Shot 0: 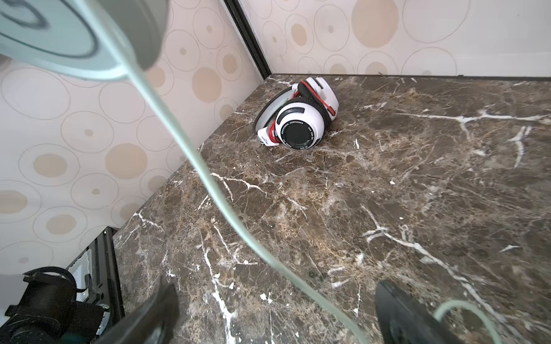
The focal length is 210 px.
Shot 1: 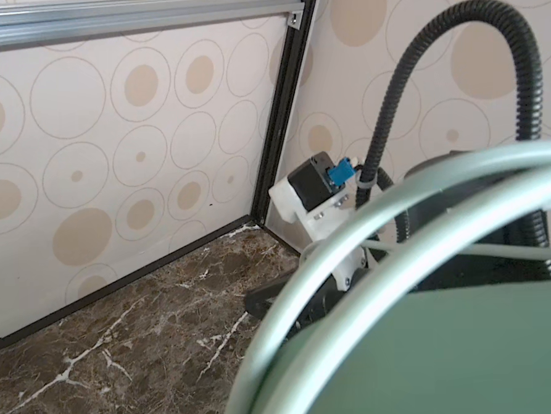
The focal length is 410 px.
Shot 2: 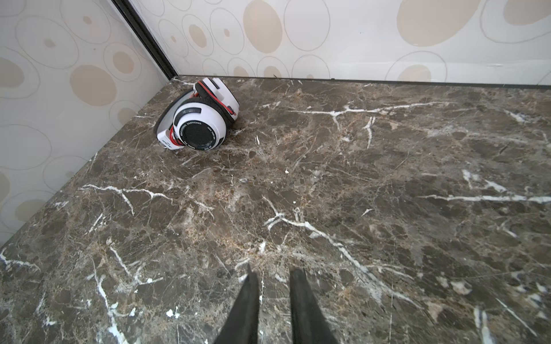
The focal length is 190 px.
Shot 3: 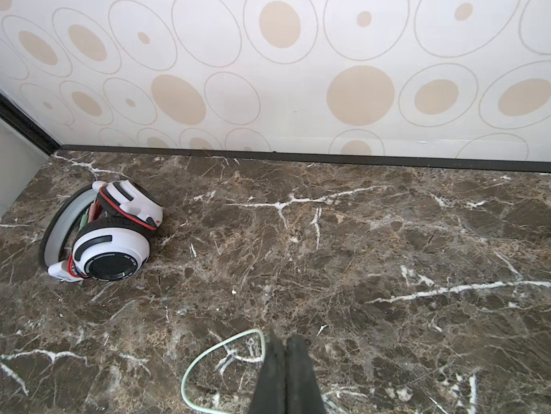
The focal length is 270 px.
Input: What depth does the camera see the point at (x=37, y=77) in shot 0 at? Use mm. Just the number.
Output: 476
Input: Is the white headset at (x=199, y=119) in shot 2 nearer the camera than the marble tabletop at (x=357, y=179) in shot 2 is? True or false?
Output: False.
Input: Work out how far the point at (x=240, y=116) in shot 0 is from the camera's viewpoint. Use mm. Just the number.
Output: 682
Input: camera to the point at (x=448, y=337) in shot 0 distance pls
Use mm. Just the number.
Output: 62
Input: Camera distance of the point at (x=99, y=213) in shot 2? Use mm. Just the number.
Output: 405
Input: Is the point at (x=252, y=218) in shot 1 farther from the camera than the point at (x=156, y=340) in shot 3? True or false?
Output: True.
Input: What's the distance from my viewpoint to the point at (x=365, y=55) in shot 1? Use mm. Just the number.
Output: 741
